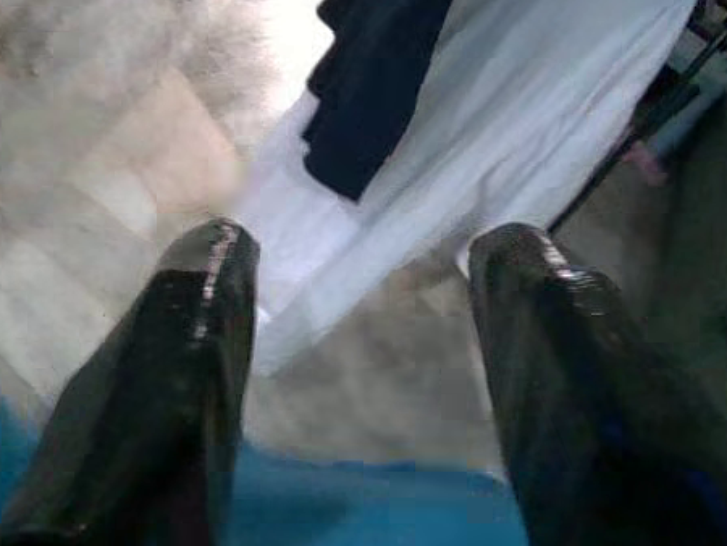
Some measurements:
Can you tell how far point (398, 412) is from the camera? Answer: 101.9 cm
Point (254, 65) closer than 200 cm to the lens? (Y/N) Answer: Y
Can you tell me which is farther away, point (68, 286) or point (21, 37)? Answer: Point (21, 37)
Taking point (33, 312) as the closer one, how much farther is point (374, 391)? Answer: 15.4 cm
Measure how far point (254, 65) and point (374, 391) are from each other. Answer: 75.0 cm
Can you estimate how far point (21, 37) is from point (70, 231)? Answer: 43.5 cm
